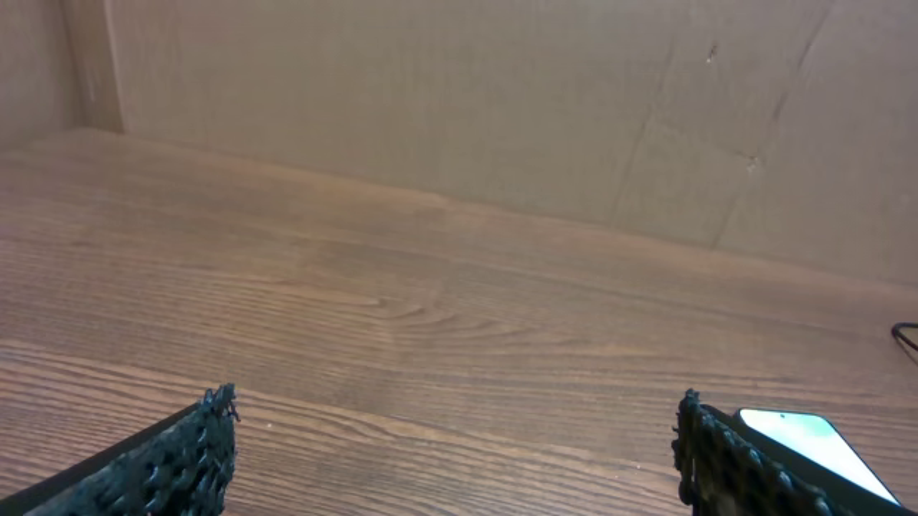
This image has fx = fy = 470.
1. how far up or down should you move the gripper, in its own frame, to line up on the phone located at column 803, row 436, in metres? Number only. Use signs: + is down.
0.189
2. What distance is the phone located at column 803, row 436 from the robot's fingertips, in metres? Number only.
0.357
